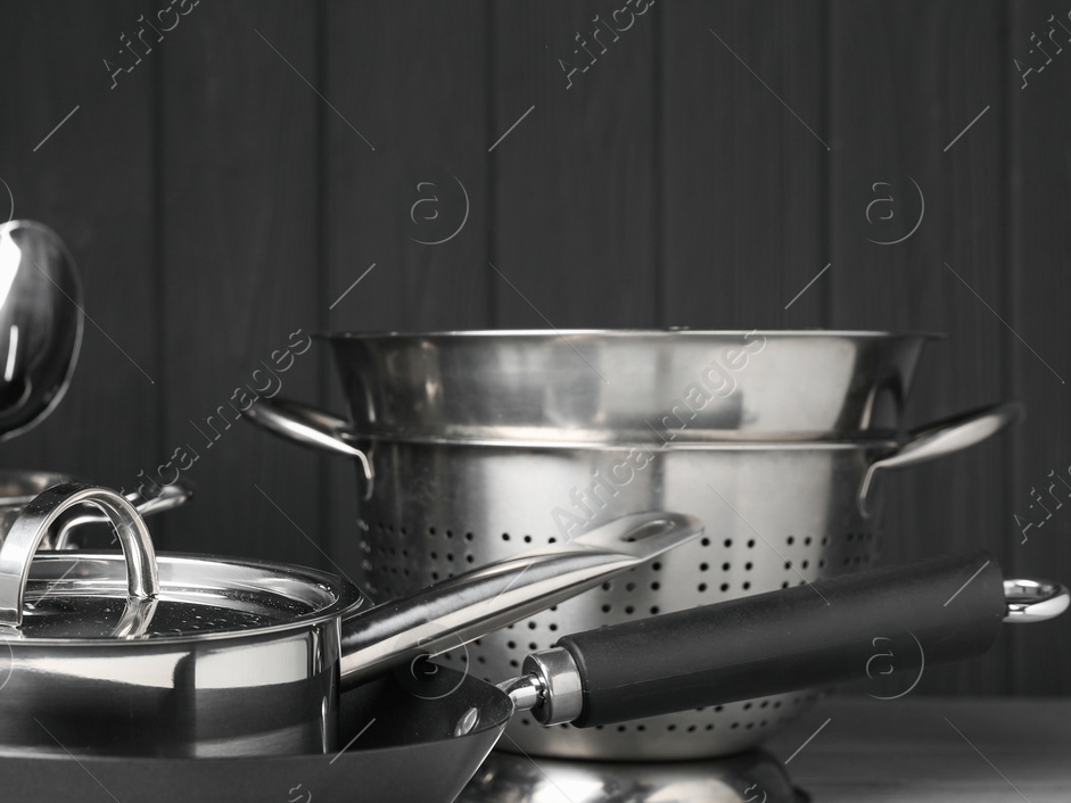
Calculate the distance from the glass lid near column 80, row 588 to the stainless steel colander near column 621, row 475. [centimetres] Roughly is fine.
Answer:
21
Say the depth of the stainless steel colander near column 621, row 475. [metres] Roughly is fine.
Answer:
0.88
